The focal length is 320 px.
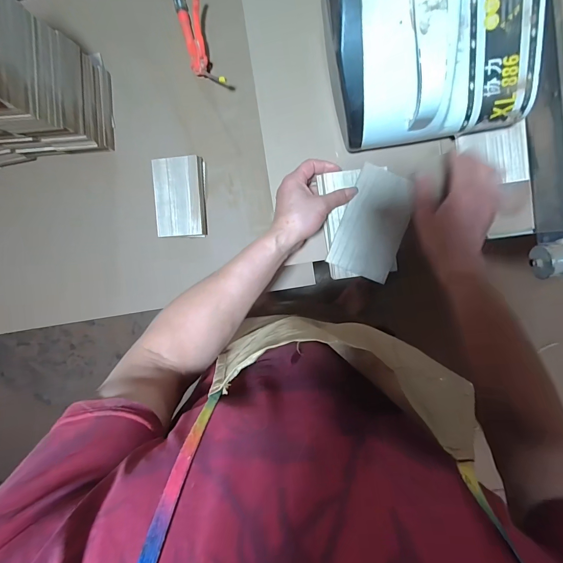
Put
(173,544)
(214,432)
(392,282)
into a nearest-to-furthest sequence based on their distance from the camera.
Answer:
(173,544) → (214,432) → (392,282)

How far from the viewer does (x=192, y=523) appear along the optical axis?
0.158 meters

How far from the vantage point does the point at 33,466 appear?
213 mm

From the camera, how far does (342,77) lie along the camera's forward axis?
0.390m

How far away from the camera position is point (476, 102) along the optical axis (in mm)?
409

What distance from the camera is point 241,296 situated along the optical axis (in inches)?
15.88

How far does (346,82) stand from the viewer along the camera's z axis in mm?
392

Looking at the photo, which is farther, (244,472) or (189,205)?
(189,205)

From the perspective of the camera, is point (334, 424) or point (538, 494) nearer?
point (334, 424)

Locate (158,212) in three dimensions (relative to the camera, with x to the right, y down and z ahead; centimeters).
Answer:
(-26.2, -14.6, 66.5)

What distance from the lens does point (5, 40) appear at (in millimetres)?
447

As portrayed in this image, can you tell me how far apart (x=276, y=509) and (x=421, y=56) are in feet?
1.431

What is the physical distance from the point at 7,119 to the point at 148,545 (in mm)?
659

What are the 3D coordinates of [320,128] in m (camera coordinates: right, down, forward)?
(0.062, -0.251, 0.519)

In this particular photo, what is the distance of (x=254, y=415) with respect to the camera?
0.234 metres

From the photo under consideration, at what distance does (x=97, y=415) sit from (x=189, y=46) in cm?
71.1

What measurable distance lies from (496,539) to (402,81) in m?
0.432

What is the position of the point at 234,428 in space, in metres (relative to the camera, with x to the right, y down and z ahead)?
(-0.032, 0.100, 0.217)

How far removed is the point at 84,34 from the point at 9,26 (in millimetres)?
260

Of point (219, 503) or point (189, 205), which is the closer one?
point (219, 503)

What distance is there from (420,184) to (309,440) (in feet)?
1.220

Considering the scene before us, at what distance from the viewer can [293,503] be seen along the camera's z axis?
16.9 cm

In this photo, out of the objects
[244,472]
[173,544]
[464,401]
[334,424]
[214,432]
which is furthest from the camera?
[464,401]
